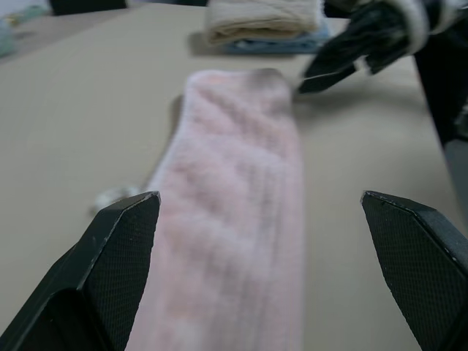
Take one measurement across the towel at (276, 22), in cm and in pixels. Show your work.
Actual size: about 16.9 cm
Edge pixels: (205, 22), (320, 22)
Size in pixels = 320 - 205 = 115 px
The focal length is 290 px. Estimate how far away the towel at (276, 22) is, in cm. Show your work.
Distance from the camera = focal length * actual size / size in pixels = 290 * 16.9 / 115 = 42.6 cm
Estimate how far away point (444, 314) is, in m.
0.061
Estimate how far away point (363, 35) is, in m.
0.276
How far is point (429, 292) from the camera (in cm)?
6.5
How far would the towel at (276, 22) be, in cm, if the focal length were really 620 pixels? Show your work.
Distance from the camera = focal length * actual size / size in pixels = 620 * 16.9 / 115 = 91.1 cm
